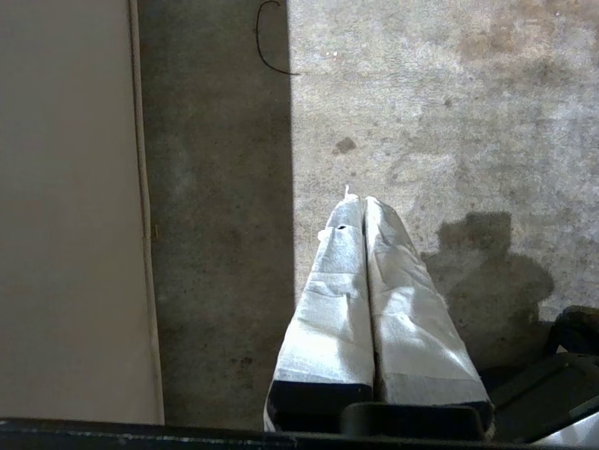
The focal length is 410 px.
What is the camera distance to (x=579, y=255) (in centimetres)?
51.2

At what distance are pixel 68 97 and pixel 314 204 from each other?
12.63 inches

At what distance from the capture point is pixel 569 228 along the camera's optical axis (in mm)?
508

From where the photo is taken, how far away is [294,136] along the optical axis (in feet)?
1.724

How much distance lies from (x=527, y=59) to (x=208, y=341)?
561 millimetres

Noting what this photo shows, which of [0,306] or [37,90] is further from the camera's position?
[37,90]

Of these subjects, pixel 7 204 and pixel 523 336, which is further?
pixel 523 336

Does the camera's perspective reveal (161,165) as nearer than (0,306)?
No

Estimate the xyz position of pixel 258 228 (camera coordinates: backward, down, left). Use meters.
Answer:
(-0.546, 0.005, 0.055)

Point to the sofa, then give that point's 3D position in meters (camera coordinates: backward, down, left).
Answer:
(29,205), at (-0.229, -0.010, 0.148)

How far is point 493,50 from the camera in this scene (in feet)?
1.599

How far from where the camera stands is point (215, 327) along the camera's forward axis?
1.871 feet

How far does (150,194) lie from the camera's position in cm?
55.0

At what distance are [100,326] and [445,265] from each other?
412 millimetres

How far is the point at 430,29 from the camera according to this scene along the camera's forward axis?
492 mm

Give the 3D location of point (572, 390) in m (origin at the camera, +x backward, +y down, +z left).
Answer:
(-0.314, 0.136, -0.224)

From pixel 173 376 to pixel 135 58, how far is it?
42.7cm

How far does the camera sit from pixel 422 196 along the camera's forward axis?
1.709 ft
